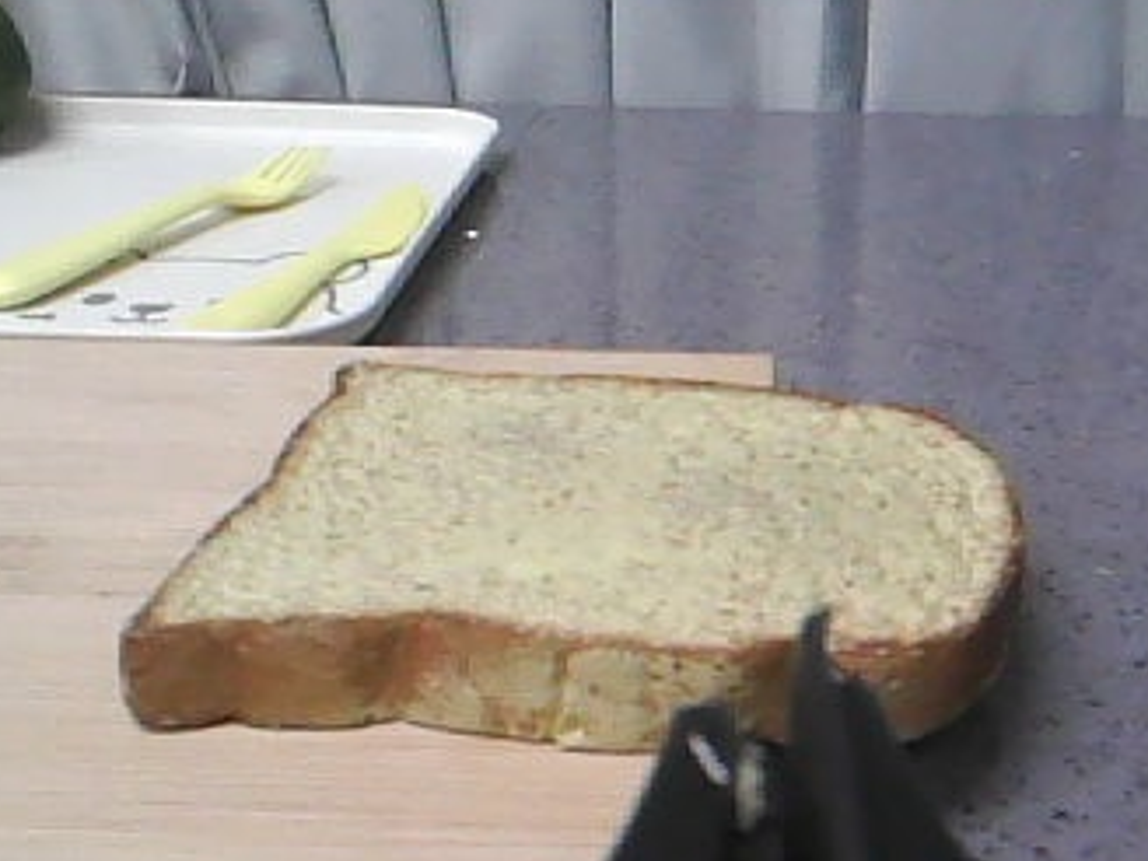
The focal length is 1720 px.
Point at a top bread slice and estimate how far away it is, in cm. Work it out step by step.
Position in the image: (565, 558)
Endpoints: (202, 542), (1016, 582)
Size in pixels = sqrt((1016 - 202)**2 + (582 - 542)**2) = 815 px
Physical size ~ 14.0 cm
Depth = focal length * physical size / size in pixels = 1720 * 14.0 / 815 = 29.5 cm
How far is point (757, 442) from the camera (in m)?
0.341
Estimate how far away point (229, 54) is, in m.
0.775
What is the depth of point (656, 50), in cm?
76.0
